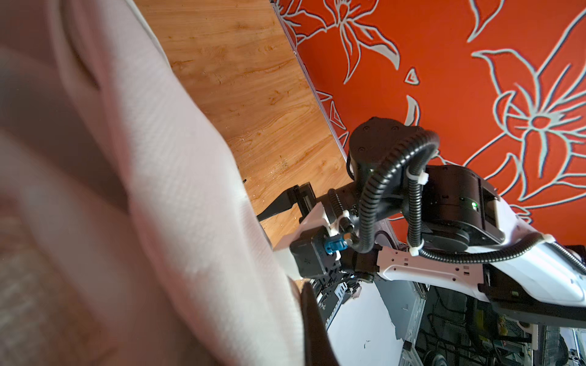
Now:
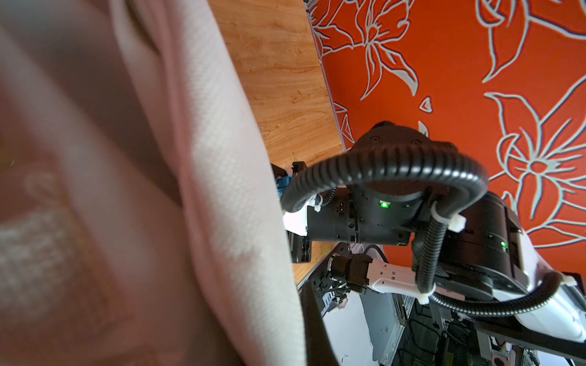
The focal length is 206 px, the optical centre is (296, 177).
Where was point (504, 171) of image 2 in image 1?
[505, 132]
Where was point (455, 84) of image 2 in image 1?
[439, 49]
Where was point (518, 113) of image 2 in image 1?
[511, 68]
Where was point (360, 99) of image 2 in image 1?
[343, 83]
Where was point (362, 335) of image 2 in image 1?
[381, 317]
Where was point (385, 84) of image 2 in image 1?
[366, 63]
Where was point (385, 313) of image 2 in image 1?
[404, 291]
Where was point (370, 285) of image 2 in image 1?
[380, 273]
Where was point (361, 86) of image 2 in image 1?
[342, 69]
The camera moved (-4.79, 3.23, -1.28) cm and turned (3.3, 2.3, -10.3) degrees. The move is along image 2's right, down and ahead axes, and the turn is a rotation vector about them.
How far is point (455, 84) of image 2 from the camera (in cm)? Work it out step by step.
Match in image 1: (439, 49)
Lens distortion: small, but non-square pixels can throw off triangulation
Depth ≈ 53.7 cm
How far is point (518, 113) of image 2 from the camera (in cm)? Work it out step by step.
Match in image 1: (511, 68)
Lens distortion: small, but non-square pixels can throw off triangulation
Depth ≈ 48.1 cm
